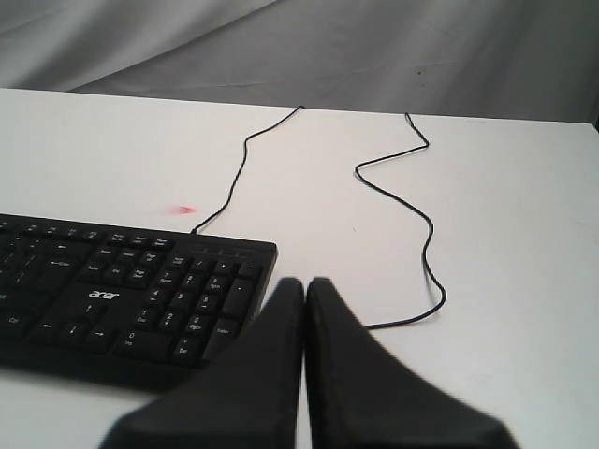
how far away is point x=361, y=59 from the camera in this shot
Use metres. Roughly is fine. About 1.13 m.
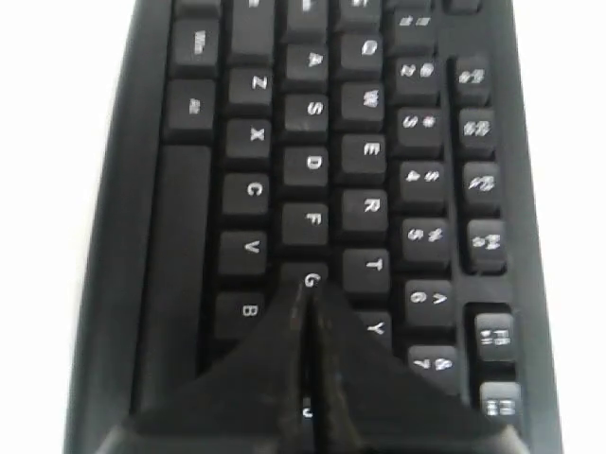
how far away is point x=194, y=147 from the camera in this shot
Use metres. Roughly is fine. About 0.15 m.
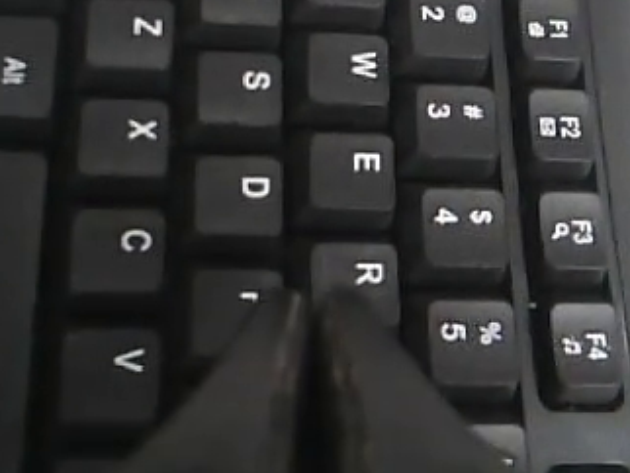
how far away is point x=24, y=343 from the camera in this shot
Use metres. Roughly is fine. About 0.15 m.
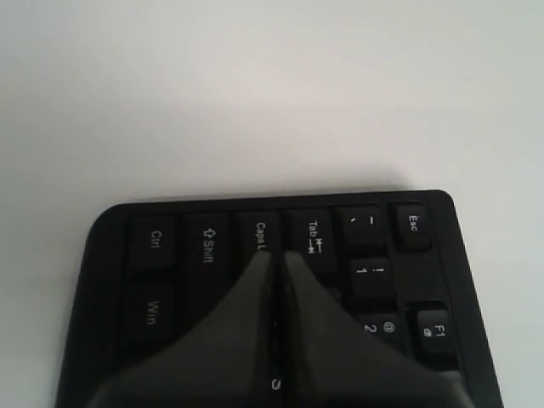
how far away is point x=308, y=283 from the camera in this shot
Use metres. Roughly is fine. About 0.10 m.
